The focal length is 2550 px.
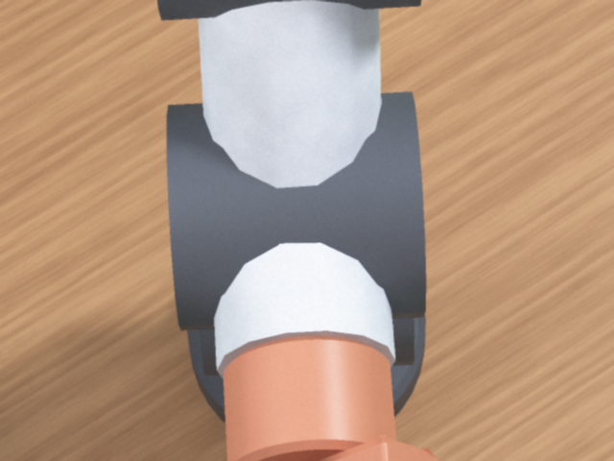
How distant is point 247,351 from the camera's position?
102.3cm

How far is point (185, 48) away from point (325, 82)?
0.425 meters

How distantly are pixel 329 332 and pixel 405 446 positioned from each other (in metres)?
0.057

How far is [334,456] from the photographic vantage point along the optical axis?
1.001m

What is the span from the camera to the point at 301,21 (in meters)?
0.994

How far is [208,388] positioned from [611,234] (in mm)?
238

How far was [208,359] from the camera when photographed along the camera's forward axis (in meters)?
1.234

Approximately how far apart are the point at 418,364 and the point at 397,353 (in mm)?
87

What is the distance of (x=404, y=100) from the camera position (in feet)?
3.471

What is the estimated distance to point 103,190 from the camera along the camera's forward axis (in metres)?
1.395

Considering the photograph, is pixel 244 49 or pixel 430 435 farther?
pixel 430 435

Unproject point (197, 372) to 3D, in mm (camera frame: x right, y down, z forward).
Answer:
(-57, 73, 1323)

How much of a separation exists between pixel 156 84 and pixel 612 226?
263mm

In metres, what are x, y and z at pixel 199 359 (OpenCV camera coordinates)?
(-0.056, 0.067, 1.322)

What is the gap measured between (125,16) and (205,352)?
277mm

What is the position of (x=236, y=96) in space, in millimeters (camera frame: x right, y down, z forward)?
(-28, -53, 1016)

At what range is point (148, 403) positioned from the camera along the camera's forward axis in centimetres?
135.0

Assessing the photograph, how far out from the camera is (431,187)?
4.567 feet

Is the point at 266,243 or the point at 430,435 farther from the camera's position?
the point at 430,435

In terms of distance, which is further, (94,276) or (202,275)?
(94,276)

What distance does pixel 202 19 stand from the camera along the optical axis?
1.021m
